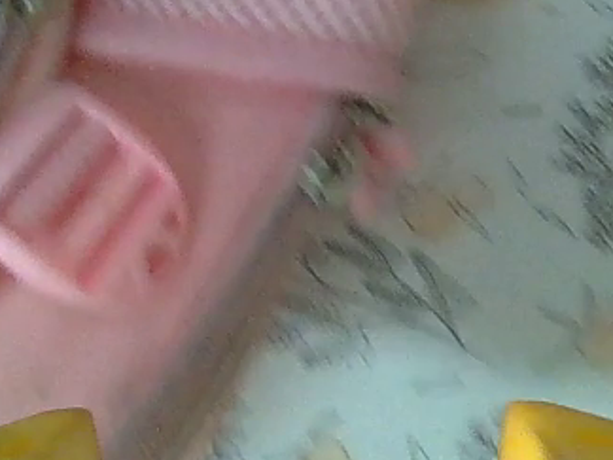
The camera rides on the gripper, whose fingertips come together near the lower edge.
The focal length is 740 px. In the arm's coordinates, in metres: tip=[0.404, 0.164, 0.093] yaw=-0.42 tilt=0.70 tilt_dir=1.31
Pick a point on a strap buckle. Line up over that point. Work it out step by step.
Strap buckle: at (69, 211)
Going straight down, the gripper lands at: (343, 403)
Error right in the picture ≈ -0.045 m
Error up in the picture ≈ 0.036 m
Picture right, in the arm's axes = (cos(yaw), sin(yaw)) = (cos(-0.42), sin(-0.42)) = (0.913, -0.408)
Picture up, in the arm's axes = (-sin(yaw), cos(yaw)) = (0.408, 0.913)
Move = error right * picture right + error up * picture up = -0.045 * (0.913, -0.408) + 0.036 * (0.408, 0.913) = (-0.026, 0.051) m
Goal = tip + move = (0.404, 0.164) + (-0.026, 0.051) = (0.378, 0.215) m
Distance to move = sqrt((-0.026)^2 + 0.051^2) = 0.057 m
Lined up before moving (within 0.02 m)? 0.057 >= 0.02, so no
